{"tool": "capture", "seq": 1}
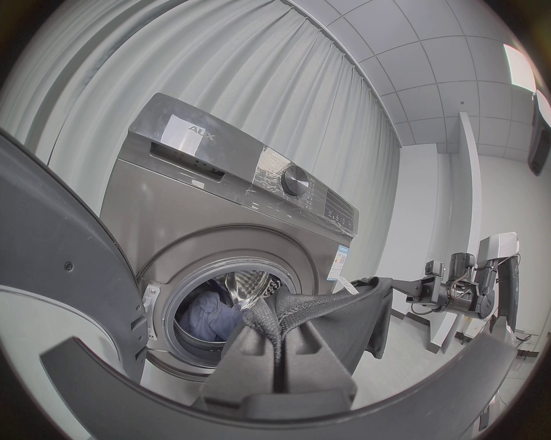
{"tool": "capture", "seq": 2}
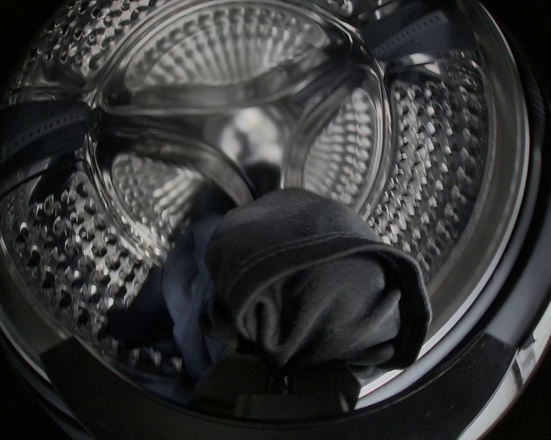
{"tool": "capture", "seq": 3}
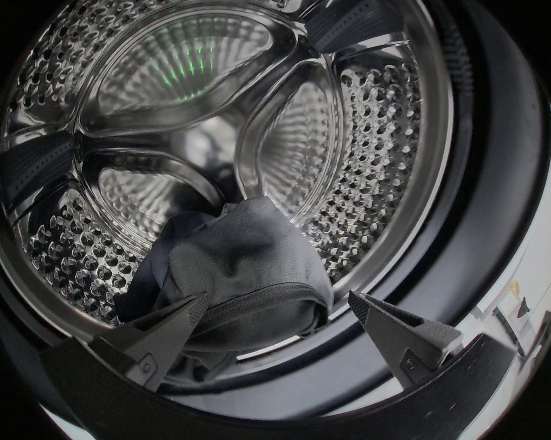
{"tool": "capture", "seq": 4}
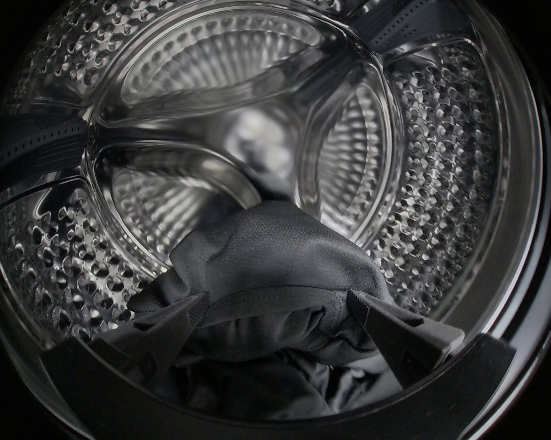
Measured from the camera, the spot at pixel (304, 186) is 173 mm away.
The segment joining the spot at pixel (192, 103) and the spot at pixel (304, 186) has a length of 160 mm.
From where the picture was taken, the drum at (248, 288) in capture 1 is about 614 mm away.
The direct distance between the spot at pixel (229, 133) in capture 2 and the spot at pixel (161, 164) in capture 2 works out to 95 mm.
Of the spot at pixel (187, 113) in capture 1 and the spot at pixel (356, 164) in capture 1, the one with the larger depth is the spot at pixel (356, 164) in capture 1.
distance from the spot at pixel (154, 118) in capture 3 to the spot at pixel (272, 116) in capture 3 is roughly 171 mm
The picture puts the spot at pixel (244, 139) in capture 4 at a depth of 146 mm.
